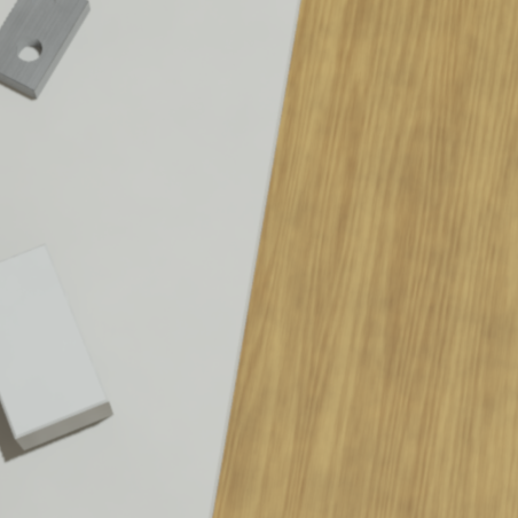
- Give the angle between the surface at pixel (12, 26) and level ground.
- 0 degrees
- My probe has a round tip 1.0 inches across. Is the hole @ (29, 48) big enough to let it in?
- No
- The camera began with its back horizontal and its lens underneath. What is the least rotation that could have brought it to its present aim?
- 15 degrees
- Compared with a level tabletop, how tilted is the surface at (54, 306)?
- 0 degrees
